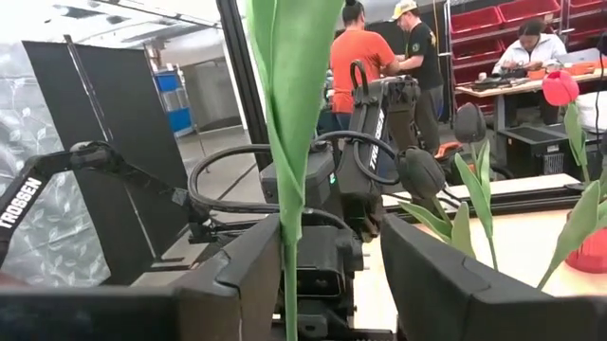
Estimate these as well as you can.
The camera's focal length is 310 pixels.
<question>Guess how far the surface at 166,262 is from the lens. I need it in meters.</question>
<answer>2.51 m</answer>
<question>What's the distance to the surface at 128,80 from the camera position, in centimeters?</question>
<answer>255 cm</answer>
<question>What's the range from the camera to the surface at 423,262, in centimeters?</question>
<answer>8 cm</answer>
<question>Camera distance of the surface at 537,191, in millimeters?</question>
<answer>712 mm</answer>
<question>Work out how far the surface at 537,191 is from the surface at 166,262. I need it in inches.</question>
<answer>101 in</answer>
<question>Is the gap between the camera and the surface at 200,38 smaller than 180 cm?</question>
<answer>no</answer>
